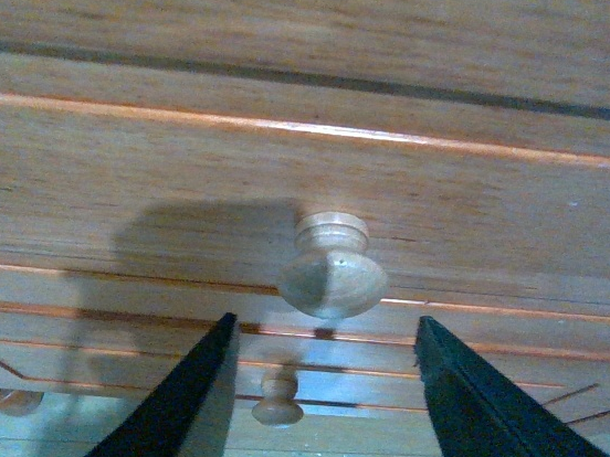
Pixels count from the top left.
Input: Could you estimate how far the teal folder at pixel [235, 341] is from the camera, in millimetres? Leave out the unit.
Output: Teal folder not found.
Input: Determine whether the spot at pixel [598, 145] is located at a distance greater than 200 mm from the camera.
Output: Nope.
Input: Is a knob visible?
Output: Yep.
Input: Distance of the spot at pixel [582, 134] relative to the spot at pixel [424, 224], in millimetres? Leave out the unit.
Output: 35
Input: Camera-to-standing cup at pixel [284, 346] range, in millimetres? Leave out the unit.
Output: Not in view.
